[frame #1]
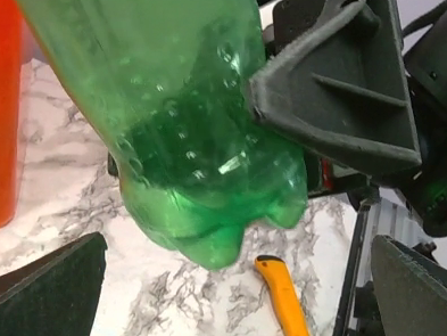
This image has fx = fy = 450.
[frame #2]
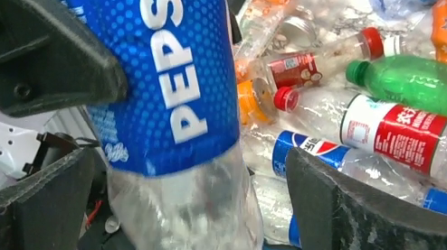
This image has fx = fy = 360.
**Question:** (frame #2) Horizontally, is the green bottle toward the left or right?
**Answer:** Right.

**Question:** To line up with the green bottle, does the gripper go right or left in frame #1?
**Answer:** Left.

